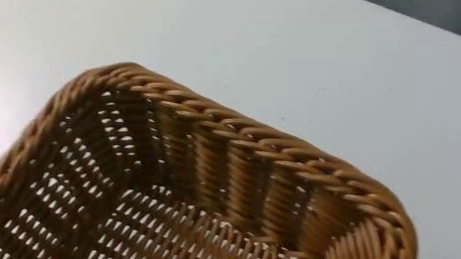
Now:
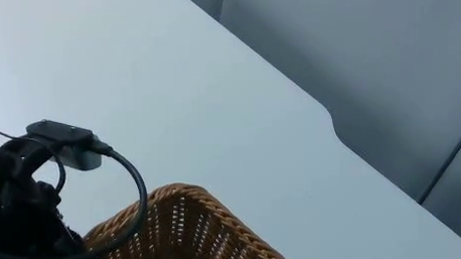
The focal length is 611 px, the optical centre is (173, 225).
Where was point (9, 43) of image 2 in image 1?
out of view
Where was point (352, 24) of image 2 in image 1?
out of view
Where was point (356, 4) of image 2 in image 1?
out of view
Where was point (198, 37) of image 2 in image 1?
out of view
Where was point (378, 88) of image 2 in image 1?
out of view
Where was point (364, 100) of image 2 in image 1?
out of view
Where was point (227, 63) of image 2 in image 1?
out of view
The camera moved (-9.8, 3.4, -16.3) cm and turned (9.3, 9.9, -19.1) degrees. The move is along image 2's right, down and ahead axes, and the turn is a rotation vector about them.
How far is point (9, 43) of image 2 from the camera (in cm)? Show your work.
Same point in image 1: out of view, so can't triangulate
Depth by eye ≈ 77.6 cm
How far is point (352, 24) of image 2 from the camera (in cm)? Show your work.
Same point in image 1: out of view, so can't triangulate
Depth by eye ≈ 72.6 cm
